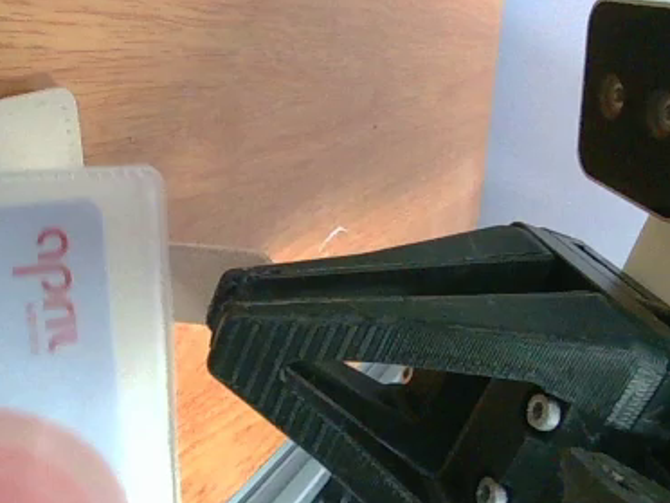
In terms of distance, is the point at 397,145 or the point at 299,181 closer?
the point at 299,181

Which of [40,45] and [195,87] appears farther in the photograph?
[195,87]

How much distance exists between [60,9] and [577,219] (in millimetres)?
598

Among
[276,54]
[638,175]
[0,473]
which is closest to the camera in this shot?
[0,473]

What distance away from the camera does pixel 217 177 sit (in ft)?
0.720

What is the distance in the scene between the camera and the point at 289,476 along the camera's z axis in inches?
13.19

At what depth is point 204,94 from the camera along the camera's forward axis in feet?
0.668

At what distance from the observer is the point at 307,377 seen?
0.478ft

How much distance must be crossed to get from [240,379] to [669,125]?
0.097 meters

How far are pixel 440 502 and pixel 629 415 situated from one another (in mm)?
41

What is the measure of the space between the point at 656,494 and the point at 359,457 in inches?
2.78

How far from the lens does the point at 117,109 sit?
0.168 meters

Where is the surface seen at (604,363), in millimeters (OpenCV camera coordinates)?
(47, 20, 134)

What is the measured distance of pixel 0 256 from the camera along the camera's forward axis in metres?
0.098

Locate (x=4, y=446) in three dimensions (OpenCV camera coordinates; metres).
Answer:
(-0.052, 0.031, 0.105)

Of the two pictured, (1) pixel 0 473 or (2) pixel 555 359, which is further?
(2) pixel 555 359

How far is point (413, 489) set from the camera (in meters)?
0.148

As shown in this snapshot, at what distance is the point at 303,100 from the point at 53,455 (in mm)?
189

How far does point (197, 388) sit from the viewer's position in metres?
0.229

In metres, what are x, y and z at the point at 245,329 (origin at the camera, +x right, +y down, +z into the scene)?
(-0.018, 0.015, 0.139)

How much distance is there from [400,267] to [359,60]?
0.183m

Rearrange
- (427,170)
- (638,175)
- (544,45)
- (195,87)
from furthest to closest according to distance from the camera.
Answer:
(544,45) → (427,170) → (195,87) → (638,175)

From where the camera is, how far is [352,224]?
1.136ft
